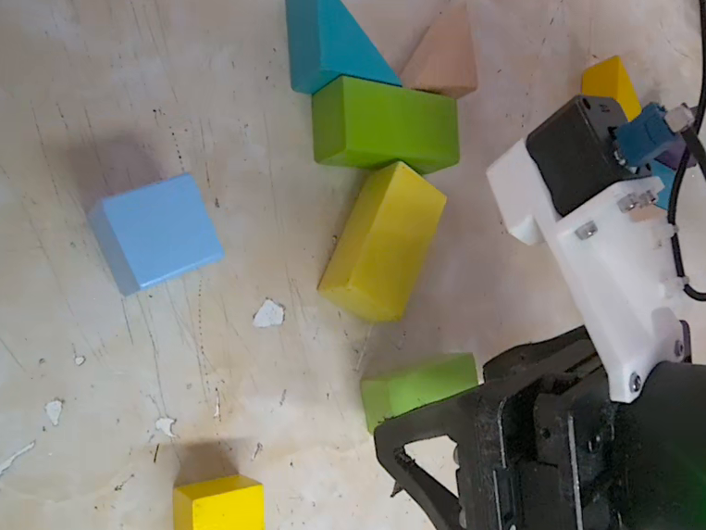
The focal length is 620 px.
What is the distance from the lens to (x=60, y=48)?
0.246 meters

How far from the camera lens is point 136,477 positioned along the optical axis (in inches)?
9.54

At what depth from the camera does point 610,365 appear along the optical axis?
7.50 inches

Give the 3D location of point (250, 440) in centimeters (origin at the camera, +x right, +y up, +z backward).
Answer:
(-3.9, -6.7, -26.3)

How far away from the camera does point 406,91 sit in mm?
281

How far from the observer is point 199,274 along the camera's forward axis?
0.261 m

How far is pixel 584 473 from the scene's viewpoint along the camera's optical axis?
17.7cm

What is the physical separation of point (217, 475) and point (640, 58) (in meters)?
0.377

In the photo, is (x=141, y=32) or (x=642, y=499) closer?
(x=642, y=499)

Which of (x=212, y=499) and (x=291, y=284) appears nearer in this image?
(x=212, y=499)

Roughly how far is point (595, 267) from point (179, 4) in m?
0.190

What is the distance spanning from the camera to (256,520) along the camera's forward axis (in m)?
0.235

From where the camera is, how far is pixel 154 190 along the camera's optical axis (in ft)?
0.740

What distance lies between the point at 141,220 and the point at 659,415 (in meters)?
0.179

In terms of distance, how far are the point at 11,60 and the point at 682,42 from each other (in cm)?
43.9

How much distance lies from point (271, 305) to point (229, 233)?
32 mm

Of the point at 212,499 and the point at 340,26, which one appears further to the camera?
the point at 340,26

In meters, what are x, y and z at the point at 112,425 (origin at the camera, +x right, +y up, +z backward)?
(-0.082, -0.054, -0.240)

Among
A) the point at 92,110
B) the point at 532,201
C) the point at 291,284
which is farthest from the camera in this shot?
the point at 291,284

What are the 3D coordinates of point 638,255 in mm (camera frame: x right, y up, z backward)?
(95, 3, -191)

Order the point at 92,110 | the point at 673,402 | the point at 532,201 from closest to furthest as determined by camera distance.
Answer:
the point at 673,402
the point at 532,201
the point at 92,110

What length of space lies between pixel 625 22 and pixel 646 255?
29.0 cm

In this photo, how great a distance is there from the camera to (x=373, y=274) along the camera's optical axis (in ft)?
0.884
